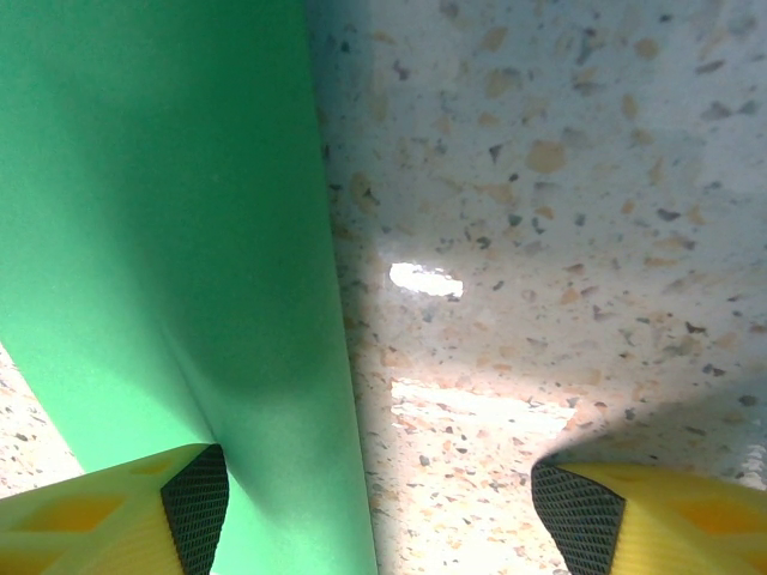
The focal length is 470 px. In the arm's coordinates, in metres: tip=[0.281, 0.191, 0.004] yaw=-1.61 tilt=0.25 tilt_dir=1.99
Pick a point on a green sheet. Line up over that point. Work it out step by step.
Green sheet: pixel (171, 310)
Where the gripper would land: (395, 455)
Offset right in the image: about -0.040 m
Offset up in the image: about 0.032 m
Image right, in the arm's axes = (cos(yaw), sin(yaw)) = (cos(-1.61), sin(-1.61)) = (-0.039, -0.999)
Image up, in the arm's axes = (-sin(yaw), cos(yaw)) = (0.999, -0.039)
Move = offset right * image right + offset up * image up = -0.040 * (-0.039, -0.999) + 0.032 * (0.999, -0.039) = (0.034, 0.039) m
Goal = tip + move = (0.281, 0.191) + (0.034, 0.039) = (0.315, 0.230) m
Distance to move = sqrt(0.034^2 + 0.039^2) = 0.052 m
Lined up to begin with (within 0.02 m)? 0.052 >= 0.02, so no
